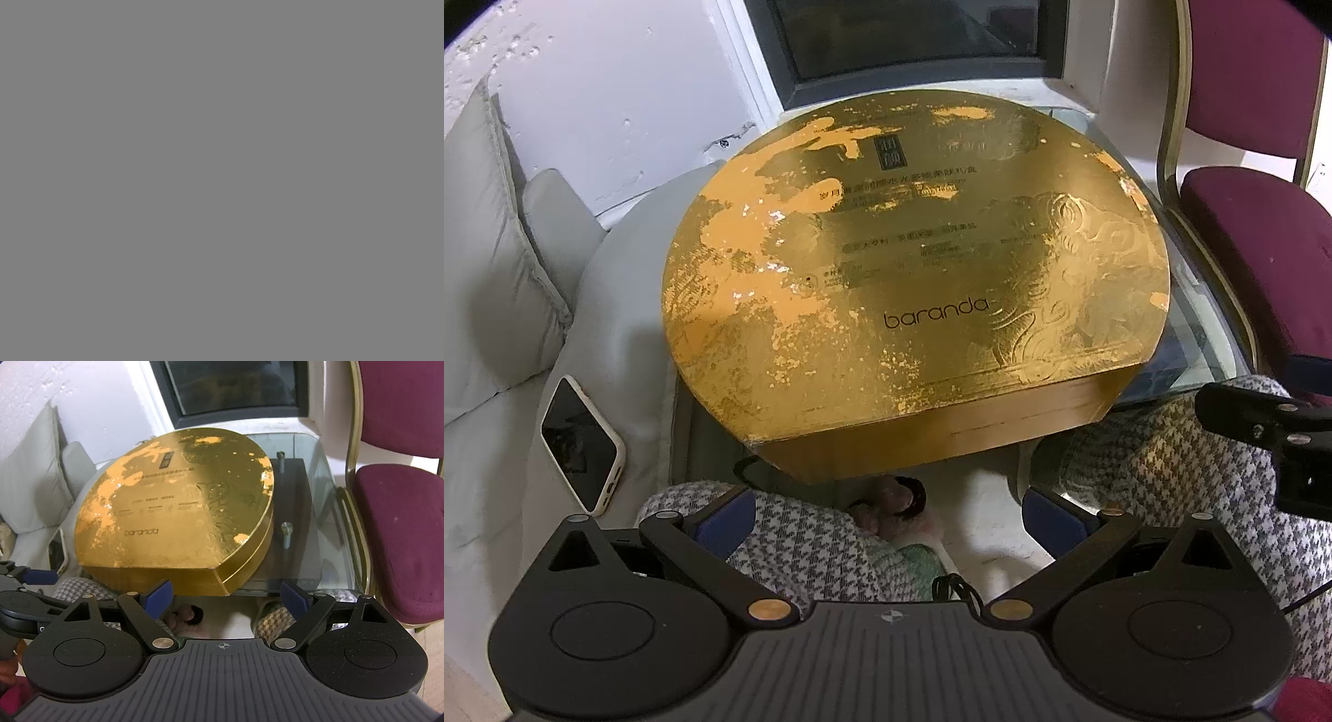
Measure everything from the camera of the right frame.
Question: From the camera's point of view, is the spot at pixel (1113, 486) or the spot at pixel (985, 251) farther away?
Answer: spot at pixel (1113, 486)

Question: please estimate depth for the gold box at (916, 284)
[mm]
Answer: 223

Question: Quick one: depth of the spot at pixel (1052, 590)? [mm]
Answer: 64

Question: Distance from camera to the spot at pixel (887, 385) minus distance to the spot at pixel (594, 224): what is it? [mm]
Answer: -320

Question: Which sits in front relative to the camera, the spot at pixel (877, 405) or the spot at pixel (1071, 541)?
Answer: spot at pixel (1071, 541)

